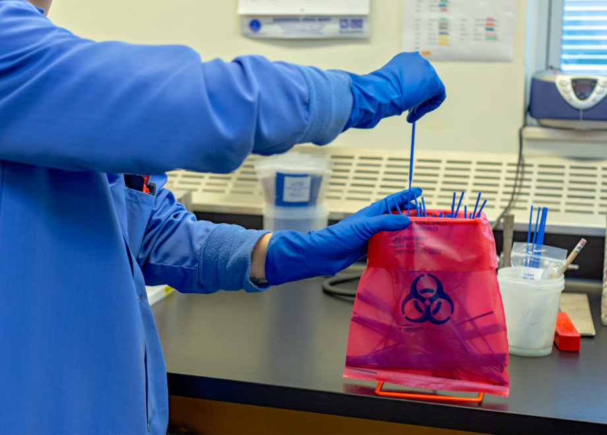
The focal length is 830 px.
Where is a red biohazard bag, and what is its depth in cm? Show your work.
Location: (431, 309)
Opposite edges: (427, 387), (436, 211)
Span in the image = sqrt((436 - 427)^2 + (387 - 211)^2) = 176 px
True span: about 21.6 cm
Depth = focal length * true span / span in the image = 830 * 21.6 / 176 = 101.9 cm
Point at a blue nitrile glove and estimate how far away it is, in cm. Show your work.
Location: (334, 241)
Opposite edges: (266, 273), (421, 194)
Span in the image = sqrt((421 - 266)^2 + (273 - 194)^2) = 174 px
True span: about 21.6 cm
Depth = focal length * true span / span in the image = 830 * 21.6 / 174 = 103.0 cm
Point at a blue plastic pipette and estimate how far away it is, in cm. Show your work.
Location: (411, 165)
Opposite edges: (408, 215), (414, 122)
Span in the image = sqrt((414 - 408)^2 + (215 - 122)^2) = 93 px
True span: about 11.7 cm
Depth = focal length * true span / span in the image = 830 * 11.7 / 93 = 104.4 cm
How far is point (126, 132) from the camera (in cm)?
81.4
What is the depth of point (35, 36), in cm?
81.7
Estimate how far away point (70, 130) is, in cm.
81.5
